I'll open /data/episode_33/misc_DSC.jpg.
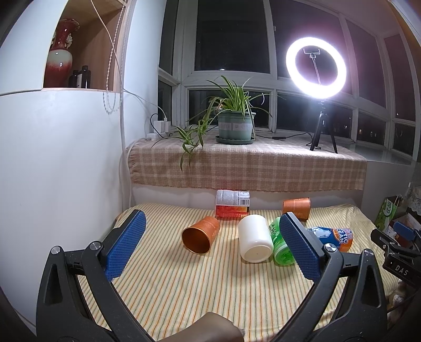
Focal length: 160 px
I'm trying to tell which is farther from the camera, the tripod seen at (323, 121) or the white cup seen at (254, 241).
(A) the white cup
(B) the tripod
B
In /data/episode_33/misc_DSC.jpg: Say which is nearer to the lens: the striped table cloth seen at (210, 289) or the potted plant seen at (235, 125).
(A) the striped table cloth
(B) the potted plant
A
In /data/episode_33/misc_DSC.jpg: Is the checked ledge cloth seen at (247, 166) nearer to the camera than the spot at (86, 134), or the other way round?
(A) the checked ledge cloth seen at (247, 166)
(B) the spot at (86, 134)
B
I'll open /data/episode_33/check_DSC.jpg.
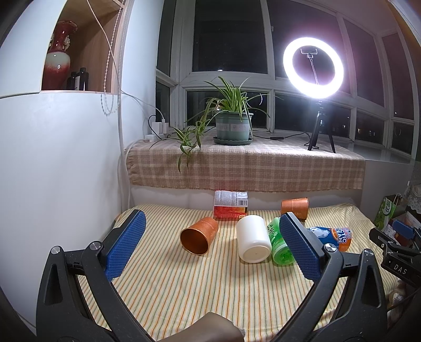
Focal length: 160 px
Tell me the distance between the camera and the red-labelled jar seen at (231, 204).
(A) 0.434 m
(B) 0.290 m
A
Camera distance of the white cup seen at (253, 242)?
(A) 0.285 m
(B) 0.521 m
A
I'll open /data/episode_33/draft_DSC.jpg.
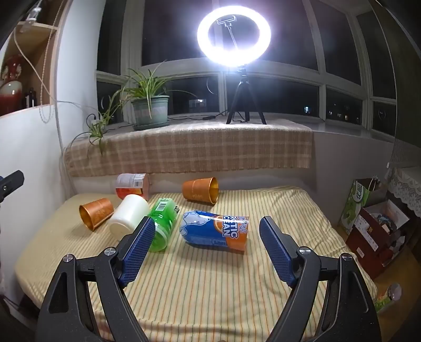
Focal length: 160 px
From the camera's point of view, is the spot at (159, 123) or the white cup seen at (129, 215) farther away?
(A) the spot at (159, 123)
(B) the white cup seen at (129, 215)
A
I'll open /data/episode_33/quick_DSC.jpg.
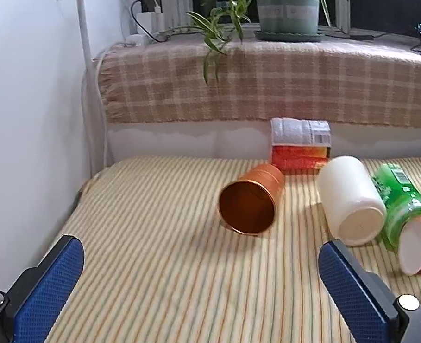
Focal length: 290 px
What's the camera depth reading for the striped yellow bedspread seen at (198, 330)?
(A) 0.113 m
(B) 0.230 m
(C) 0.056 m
B
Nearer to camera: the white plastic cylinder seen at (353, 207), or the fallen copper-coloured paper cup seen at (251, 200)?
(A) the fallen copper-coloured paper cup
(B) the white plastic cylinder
B
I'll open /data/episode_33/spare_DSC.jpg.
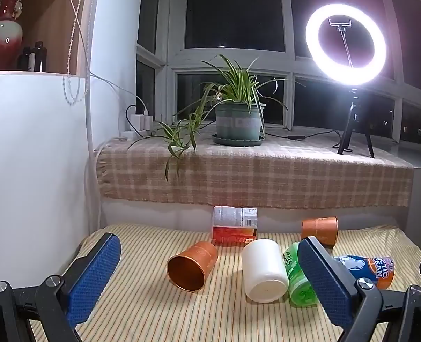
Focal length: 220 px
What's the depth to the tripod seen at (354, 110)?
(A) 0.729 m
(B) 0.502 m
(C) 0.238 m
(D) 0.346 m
B
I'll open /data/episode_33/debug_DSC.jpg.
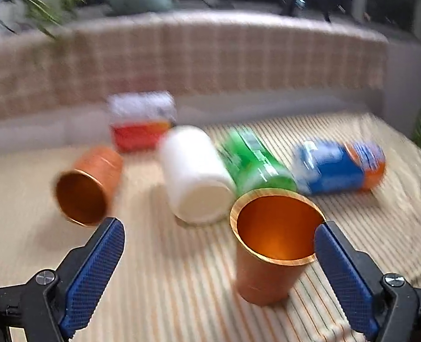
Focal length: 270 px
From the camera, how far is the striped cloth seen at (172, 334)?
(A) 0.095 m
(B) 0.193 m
B
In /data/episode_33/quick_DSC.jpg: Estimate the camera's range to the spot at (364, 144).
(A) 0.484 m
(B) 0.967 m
A
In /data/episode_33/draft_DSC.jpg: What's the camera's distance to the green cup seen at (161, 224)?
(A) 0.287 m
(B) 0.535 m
A
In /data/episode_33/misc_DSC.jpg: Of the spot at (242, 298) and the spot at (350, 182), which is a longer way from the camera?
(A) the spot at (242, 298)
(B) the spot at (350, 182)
B
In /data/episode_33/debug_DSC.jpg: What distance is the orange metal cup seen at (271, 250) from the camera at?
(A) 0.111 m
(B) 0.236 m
B
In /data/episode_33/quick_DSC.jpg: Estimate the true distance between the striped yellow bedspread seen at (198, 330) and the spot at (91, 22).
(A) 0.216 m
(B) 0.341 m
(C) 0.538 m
C
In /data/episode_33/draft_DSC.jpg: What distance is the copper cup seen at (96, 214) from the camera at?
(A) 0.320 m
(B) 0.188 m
A
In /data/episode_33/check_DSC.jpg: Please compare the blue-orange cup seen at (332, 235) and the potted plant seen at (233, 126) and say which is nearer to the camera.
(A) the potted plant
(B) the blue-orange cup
B
